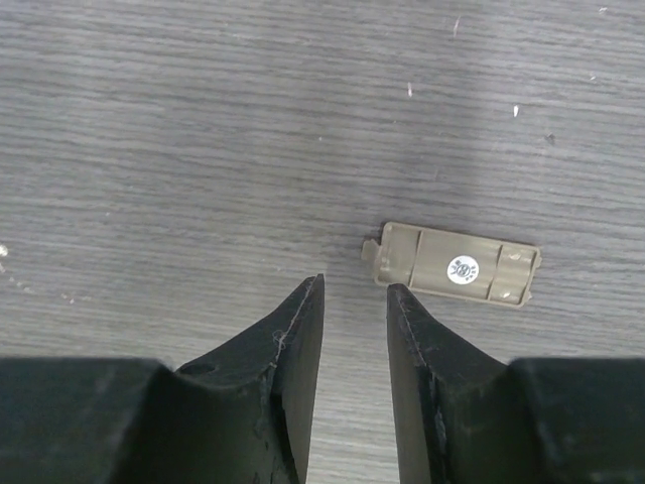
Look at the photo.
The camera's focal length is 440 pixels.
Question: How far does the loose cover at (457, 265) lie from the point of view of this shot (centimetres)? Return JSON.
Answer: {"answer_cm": 15}

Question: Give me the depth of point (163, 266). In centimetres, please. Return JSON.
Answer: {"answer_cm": 17}

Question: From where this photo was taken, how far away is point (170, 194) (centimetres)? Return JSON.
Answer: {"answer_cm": 16}

